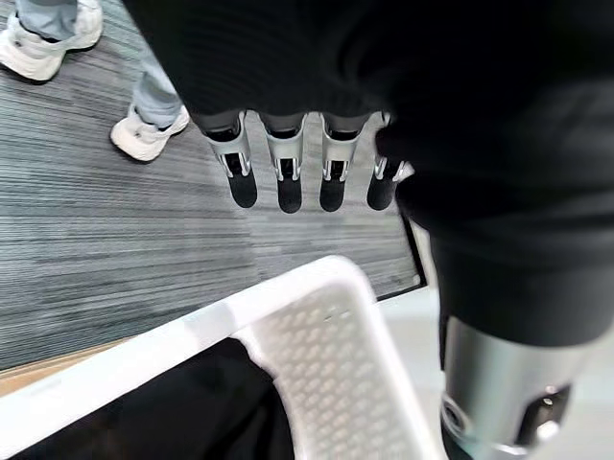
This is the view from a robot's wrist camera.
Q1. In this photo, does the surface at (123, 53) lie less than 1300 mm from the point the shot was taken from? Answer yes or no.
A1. Yes.

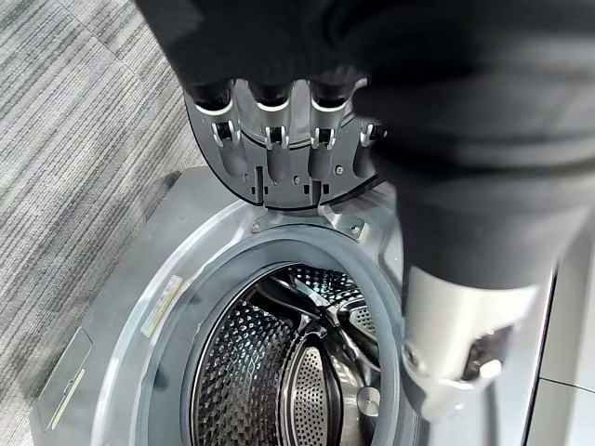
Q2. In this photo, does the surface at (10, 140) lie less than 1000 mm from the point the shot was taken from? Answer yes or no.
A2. Yes.

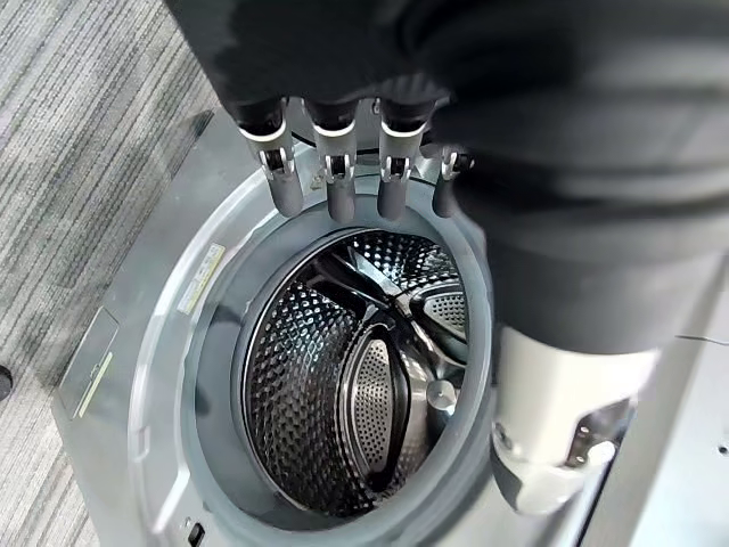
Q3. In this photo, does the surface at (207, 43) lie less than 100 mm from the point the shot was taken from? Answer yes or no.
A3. Yes.

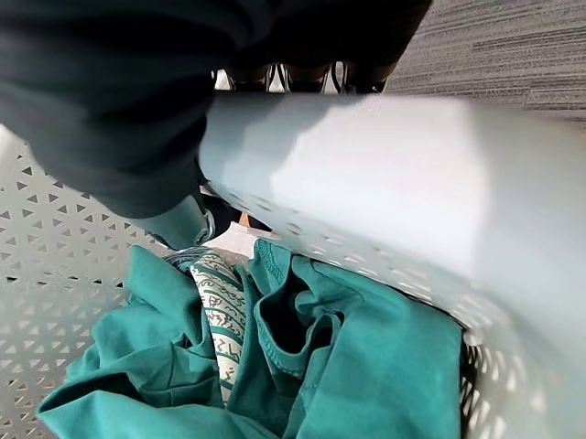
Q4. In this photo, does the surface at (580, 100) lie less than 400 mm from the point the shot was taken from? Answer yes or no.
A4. No.

